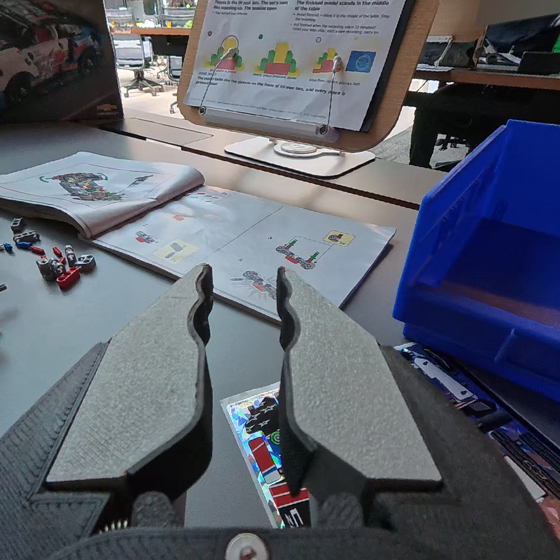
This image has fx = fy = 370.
what is distance of point (278,491) to the camera Answer: ~17.0 cm
Tell me if point (312,433) is nearer to the camera than 10 cm. Write 1 for yes and 0 for no. Answer: 1
Given point (301,305) and point (140,469), return the one closer to the camera. Answer: point (140,469)
Which has more distance from the camera: point (347,79) or point (114,131)? Answer: point (114,131)
